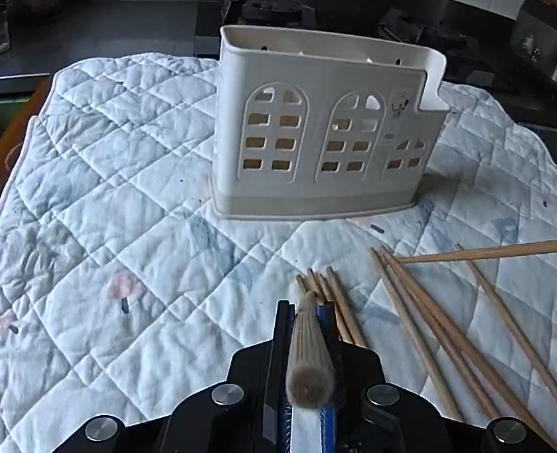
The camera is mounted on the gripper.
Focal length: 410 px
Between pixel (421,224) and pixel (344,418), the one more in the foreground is pixel (344,418).
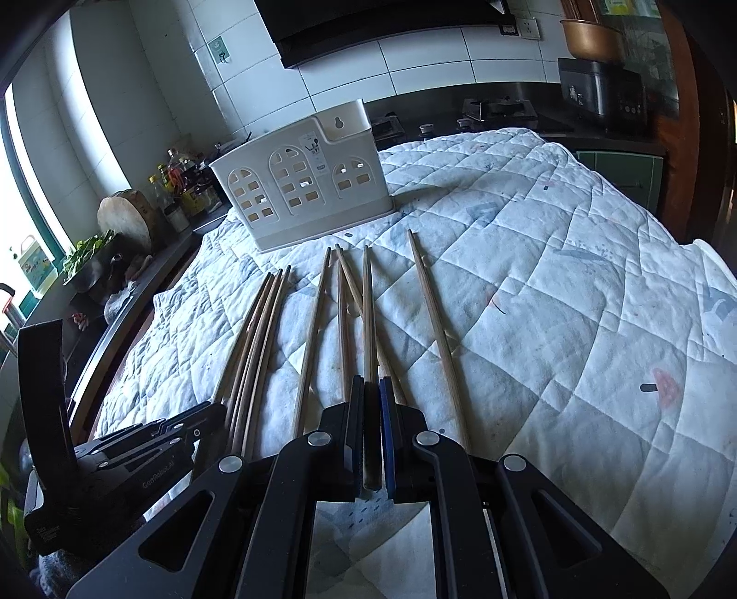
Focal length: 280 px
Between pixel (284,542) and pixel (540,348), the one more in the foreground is pixel (284,542).
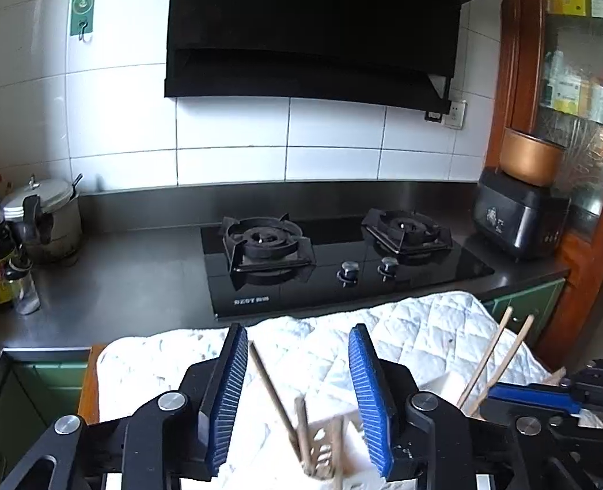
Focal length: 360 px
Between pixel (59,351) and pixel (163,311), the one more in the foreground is pixel (59,351).
